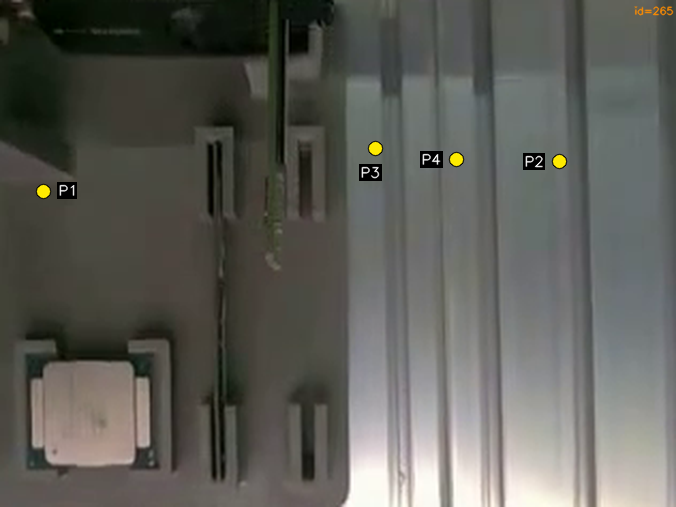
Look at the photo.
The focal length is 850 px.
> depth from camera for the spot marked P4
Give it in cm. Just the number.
36.6
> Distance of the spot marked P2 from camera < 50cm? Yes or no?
Yes.
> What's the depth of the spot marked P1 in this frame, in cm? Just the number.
35.7
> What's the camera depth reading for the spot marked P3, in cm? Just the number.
36.4
